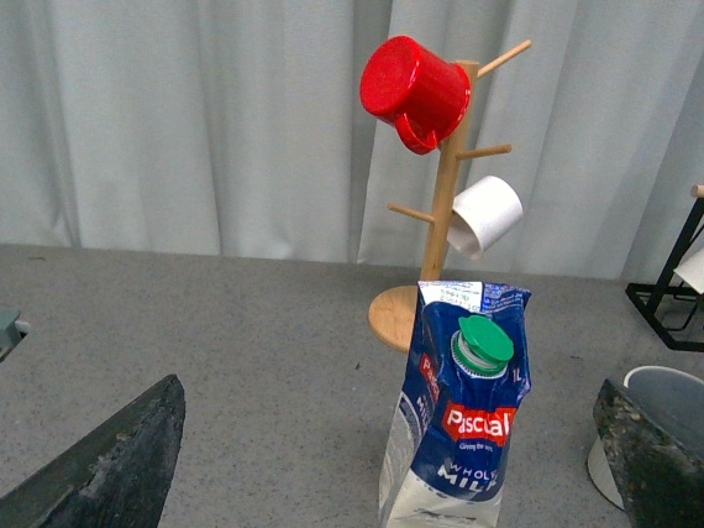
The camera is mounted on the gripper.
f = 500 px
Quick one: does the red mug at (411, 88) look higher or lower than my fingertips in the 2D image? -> Higher
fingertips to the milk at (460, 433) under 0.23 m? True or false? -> True
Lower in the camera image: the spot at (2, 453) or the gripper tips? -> The spot at (2, 453)
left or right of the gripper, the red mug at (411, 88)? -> right
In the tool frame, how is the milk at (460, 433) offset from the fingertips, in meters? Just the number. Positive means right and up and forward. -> (0.052, -0.117, 0.108)
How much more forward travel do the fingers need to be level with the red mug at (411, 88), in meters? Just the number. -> 0.340
